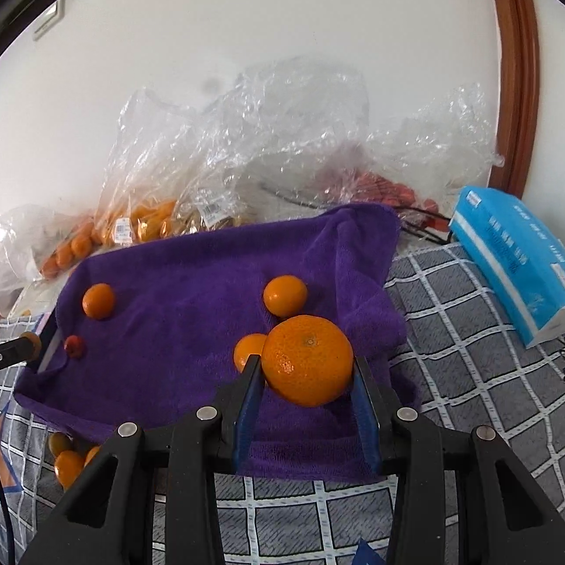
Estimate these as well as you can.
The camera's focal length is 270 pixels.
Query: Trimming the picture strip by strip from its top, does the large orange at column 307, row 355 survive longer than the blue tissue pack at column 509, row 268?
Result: yes
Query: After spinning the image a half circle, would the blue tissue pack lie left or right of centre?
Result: left
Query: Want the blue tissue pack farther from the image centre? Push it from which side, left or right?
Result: left
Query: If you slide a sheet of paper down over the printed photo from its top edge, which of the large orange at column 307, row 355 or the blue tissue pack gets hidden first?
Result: the blue tissue pack
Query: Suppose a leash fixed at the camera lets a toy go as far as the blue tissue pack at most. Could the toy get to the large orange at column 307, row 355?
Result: yes
